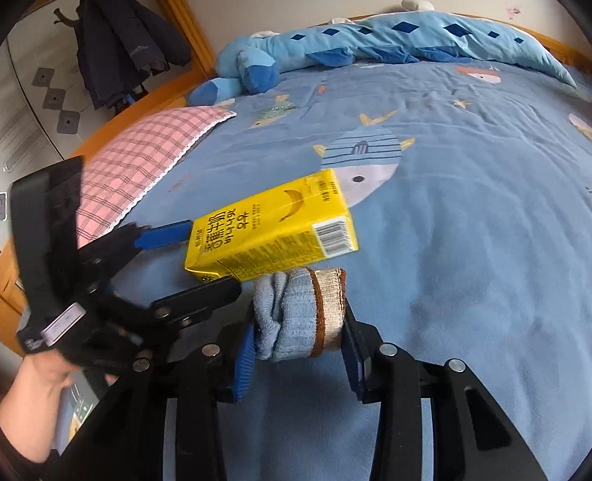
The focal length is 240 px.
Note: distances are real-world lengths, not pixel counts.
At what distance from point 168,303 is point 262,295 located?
0.051m

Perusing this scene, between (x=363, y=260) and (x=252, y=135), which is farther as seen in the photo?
(x=252, y=135)

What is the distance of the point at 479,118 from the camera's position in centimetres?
23.3

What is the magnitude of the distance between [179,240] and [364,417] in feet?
0.661

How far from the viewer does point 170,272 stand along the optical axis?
0.217 m

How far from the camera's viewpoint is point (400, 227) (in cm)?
16.2

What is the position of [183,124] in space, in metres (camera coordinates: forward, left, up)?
(0.464, 0.262, 0.273)

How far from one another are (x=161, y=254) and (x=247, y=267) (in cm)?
14.2

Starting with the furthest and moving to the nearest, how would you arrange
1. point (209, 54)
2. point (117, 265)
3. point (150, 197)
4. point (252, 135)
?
point (209, 54) → point (252, 135) → point (150, 197) → point (117, 265)

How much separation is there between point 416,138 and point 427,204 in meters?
0.124

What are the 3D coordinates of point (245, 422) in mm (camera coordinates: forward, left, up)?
(106, 30, -105)

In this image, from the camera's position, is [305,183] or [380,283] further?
[305,183]

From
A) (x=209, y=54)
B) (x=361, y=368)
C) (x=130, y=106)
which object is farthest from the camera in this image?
(x=209, y=54)

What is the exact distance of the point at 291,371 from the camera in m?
0.122

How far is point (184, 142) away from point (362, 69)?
0.525 meters

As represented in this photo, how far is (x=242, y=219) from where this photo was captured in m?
0.165

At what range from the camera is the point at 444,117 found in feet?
0.838

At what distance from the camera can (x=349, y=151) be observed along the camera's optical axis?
256mm

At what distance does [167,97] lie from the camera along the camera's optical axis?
0.718 meters

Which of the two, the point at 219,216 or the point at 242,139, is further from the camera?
the point at 242,139

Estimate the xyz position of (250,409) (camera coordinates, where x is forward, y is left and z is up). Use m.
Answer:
(0.111, 0.027, -0.098)

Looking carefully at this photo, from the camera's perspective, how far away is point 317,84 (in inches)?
22.13

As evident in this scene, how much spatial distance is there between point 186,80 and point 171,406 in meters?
1.117
